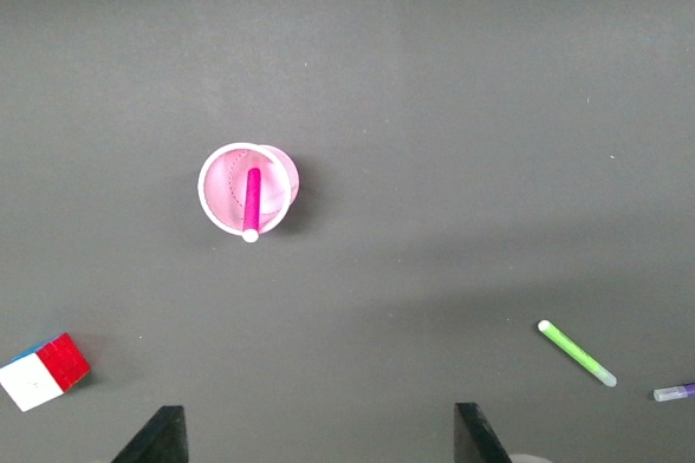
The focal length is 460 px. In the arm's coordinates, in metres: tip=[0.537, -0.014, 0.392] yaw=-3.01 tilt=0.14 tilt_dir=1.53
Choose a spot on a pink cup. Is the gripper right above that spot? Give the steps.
Pink cup: pixel (222, 182)
Going straight down, the gripper lands at: (350, 237)
Error right in the picture: about -0.138 m
Error up in the picture: about 0.072 m
Picture right, in the arm's axes = (cos(yaw), sin(yaw)) = (cos(-3.01), sin(-3.01)) = (-0.991, -0.131)
Picture up, in the arm's axes = (-sin(yaw), cos(yaw)) = (0.131, -0.991)
Move = error right * picture right + error up * picture up = -0.138 * (-0.991, -0.131) + 0.072 * (0.131, -0.991) = (0.146, -0.053) m
Target = tip + move = (0.537, -0.014) + (0.146, -0.053) = (0.683, -0.067) m
Distance to move = sqrt(0.146^2 + (-0.053)^2) = 0.155 m
Lined up (within 0.02 m)? 0.155 >= 0.02, so no
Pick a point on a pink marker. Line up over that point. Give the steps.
Pink marker: pixel (254, 174)
Going straight down, the gripper lands at: (350, 237)
Error right in the picture: about -0.099 m
Error up in the picture: about 0.080 m
Picture right, in the arm's axes = (cos(yaw), sin(yaw)) = (cos(-3.01), sin(-3.01)) = (-0.991, -0.131)
Picture up, in the arm's axes = (-sin(yaw), cos(yaw)) = (0.131, -0.991)
Move = error right * picture right + error up * picture up = -0.099 * (-0.991, -0.131) + 0.080 * (0.131, -0.991) = (0.109, -0.066) m
Target = tip + move = (0.537, -0.014) + (0.109, -0.066) = (0.646, -0.080) m
Distance to move = sqrt(0.109^2 + (-0.066)^2) = 0.127 m
Lined up before the move (within 0.02 m)? 0.127 >= 0.02, so no
